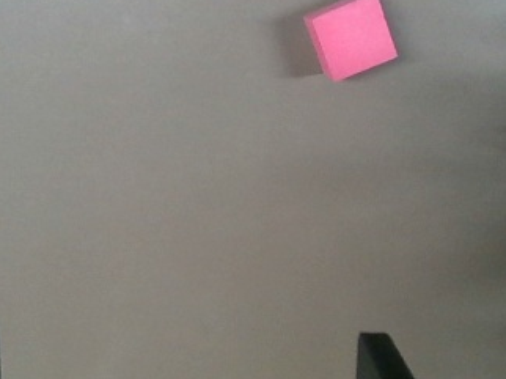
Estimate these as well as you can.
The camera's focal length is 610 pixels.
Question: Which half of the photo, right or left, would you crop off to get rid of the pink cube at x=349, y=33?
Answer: right

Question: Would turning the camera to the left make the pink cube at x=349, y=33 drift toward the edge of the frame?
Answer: yes

